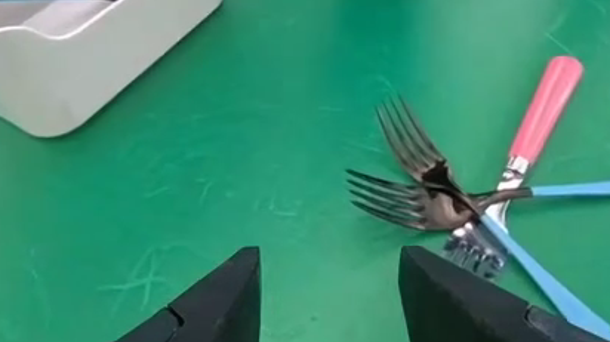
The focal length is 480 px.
Input: Would a sideways shift to the camera's right take the gripper away from or toward the pink fork @ (476,252)?
Output: toward
Input: If someone viewed this photo upside down, would the pink handle @ (564,70) look higher than the pink fork @ (476,252) to them?
Output: no
